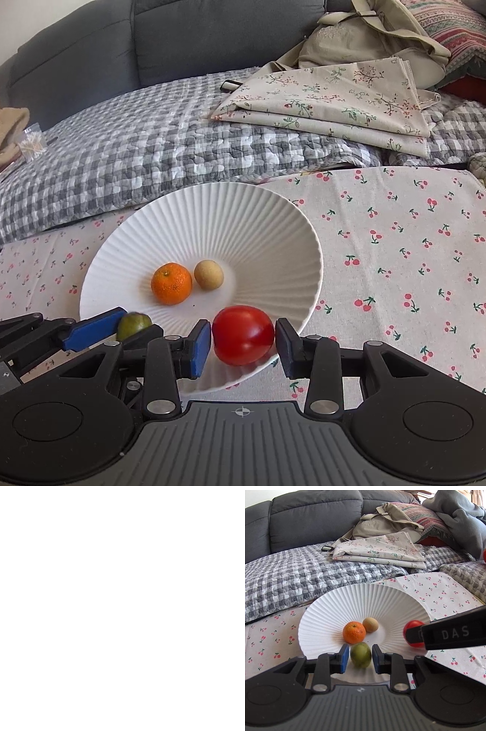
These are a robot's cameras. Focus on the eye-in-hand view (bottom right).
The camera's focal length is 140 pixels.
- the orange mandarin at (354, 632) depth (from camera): 0.207 m
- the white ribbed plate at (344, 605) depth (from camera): 0.269 m
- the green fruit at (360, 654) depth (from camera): 0.137 m
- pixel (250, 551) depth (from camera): 0.536 m
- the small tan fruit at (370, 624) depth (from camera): 0.230 m
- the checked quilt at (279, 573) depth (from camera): 0.325 m
